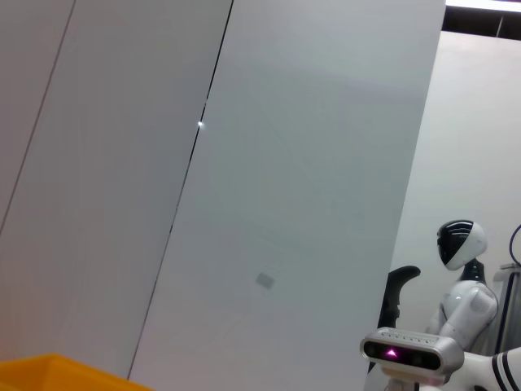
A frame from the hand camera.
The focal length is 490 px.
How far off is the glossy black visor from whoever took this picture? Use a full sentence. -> The camera sees the glossy black visor at a depth of 2.06 metres.
